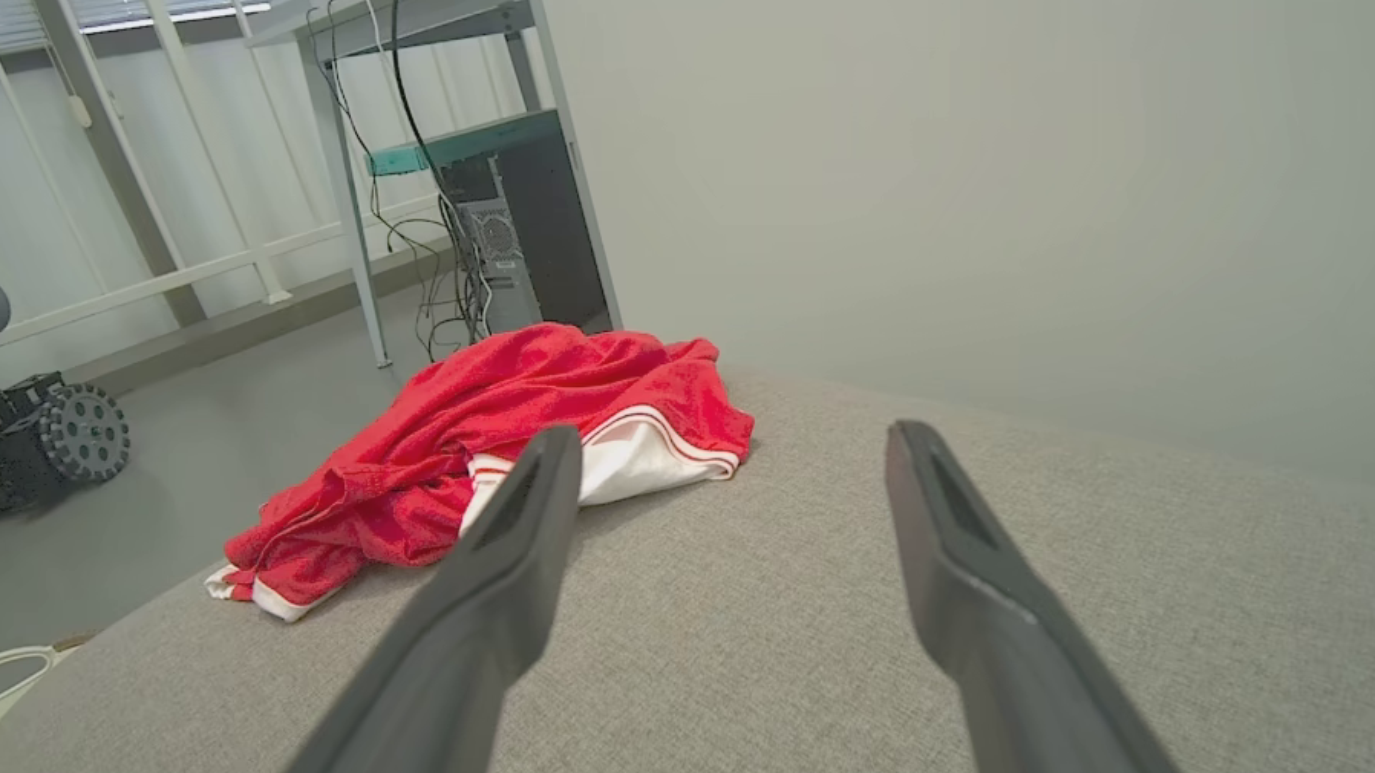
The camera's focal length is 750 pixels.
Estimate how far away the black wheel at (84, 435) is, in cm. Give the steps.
Physical size ~ 19.5 cm
Edges: (84, 384), (84, 482)
Size in the image = 482 - 384 = 98 px
Depth = focal length * physical size / size in the image = 750 * 19.5 / 98 = 149.2 cm
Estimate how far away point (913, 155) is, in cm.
67.4
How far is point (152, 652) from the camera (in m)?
0.379
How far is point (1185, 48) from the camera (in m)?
0.513
